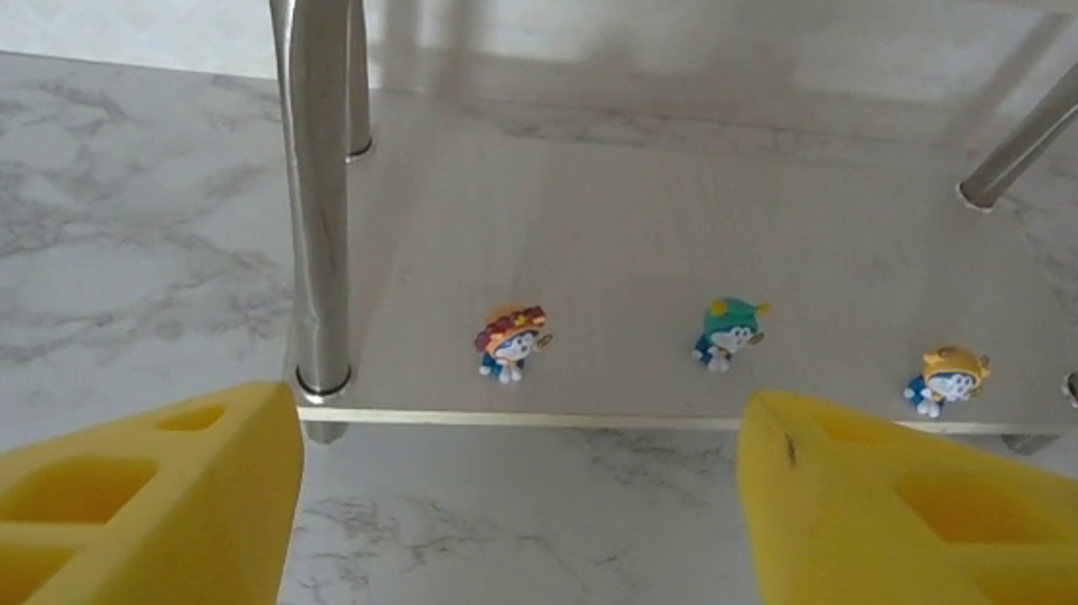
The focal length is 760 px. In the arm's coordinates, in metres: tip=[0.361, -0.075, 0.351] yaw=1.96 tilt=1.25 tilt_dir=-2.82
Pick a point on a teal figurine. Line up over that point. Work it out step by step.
Teal figurine: pixel (731, 332)
Spot straight below the gripper: below the picture
Offset right in the picture ≈ 0.159 m
Offset up in the picture ≈ 0.175 m
Picture right, in the arm's axes = (cos(yaw), sin(yaw)) = (cos(1.96), sin(1.96)) = (-0.379, 0.925)
Picture up, in the arm's axes = (-sin(yaw), cos(yaw)) = (-0.925, -0.379)
Move = offset right * picture right + offset up * picture up = 0.159 * (-0.379, 0.925) + 0.175 * (-0.925, -0.379) = (-0.222, 0.081) m
Target = tip + move = (0.361, -0.075) + (-0.222, 0.081) = (0.139, 0.006) m
Distance to move = sqrt((-0.222)^2 + 0.081^2) = 0.236 m
Already lined up (within 0.02 m)? 0.236 >= 0.02, so no
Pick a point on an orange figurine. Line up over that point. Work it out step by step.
Orange figurine: pixel (949, 379)
Spot straight below the gripper: below the picture
Offset right in the picture ≈ 0.284 m
Offset up in the picture ≈ 0.162 m
Picture right, in the arm's axes = (cos(yaw), sin(yaw)) = (cos(1.96), sin(1.96)) = (-0.379, 0.925)
Picture up, in the arm's axes = (-sin(yaw), cos(yaw)) = (-0.925, -0.379)
Move = offset right * picture right + offset up * picture up = 0.284 * (-0.379, 0.925) + 0.162 * (-0.925, -0.379) = (-0.257, 0.201) m
Target = tip + move = (0.361, -0.075) + (-0.257, 0.201) = (0.104, 0.126) m
Distance to move = sqrt((-0.257)^2 + 0.201^2) = 0.326 m
Already lined up (within 0.02 m)? 0.326 >= 0.02, so no
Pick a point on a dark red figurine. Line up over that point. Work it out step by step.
Dark red figurine: pixel (514, 342)
Spot straight below the gripper: below the picture
Offset right in the picture ≈ 0.041 m
Offset up in the picture ≈ 0.153 m
Picture right, in the arm's axes = (cos(yaw), sin(yaw)) = (cos(1.96), sin(1.96)) = (-0.379, 0.925)
Picture up, in the arm's axes = (-sin(yaw), cos(yaw)) = (-0.925, -0.379)
Move = offset right * picture right + offset up * picture up = 0.041 * (-0.379, 0.925) + 0.153 * (-0.925, -0.379) = (-0.157, -0.020) m
Target = tip + move = (0.361, -0.075) + (-0.157, -0.020) = (0.204, -0.095) m
Distance to move = sqrt((-0.157)^2 + (-0.020)^2) = 0.158 m
Already lined up (within 0.02 m)? 0.158 >= 0.02, so no
